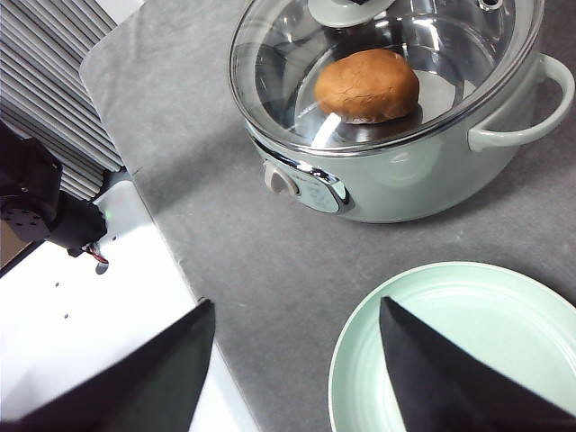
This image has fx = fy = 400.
I'm curious how wide the orange-brown potato located at (x=368, y=85) is.
Answer:
61 mm.
Please estimate the real-world length of the orange-brown potato located at (x=368, y=85), taking its longest visible dimension.
Answer:
92 mm.
